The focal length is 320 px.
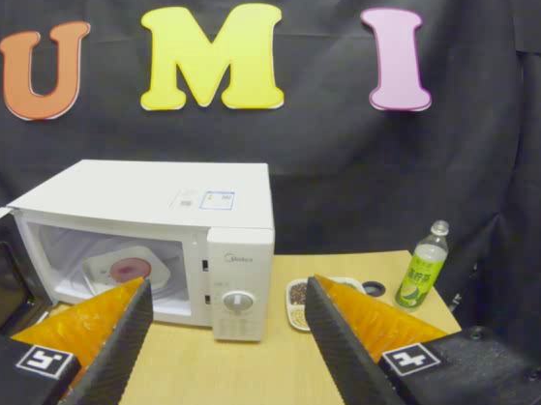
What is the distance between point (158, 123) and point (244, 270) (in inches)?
20.28

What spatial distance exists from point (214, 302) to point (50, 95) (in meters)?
0.750

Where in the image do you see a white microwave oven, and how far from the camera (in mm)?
(174, 201), 459 mm

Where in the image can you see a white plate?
(104,269)

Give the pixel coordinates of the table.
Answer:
(223, 398)

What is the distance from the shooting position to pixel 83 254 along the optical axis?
543mm

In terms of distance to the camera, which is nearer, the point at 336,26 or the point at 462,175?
the point at 336,26

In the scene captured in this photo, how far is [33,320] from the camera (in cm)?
39.7

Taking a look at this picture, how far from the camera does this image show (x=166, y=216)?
0.407 metres

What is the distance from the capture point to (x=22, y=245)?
393mm

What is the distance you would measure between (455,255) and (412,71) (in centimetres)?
69.1

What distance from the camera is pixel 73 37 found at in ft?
1.888

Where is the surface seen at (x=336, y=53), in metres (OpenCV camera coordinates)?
(0.175, -0.398, 0.656)

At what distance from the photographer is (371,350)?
93mm

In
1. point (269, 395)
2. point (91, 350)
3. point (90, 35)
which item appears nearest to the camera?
point (91, 350)

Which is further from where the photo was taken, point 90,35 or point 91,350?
point 90,35

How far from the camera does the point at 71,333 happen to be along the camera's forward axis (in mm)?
88

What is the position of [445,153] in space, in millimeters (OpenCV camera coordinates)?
(503, -136, 763)

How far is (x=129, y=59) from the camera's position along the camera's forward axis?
625mm

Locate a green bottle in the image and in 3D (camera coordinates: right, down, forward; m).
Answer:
(423, 266), at (0.276, 0.135, 0.494)

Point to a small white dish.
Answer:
(299, 297)

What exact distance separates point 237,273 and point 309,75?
548 mm
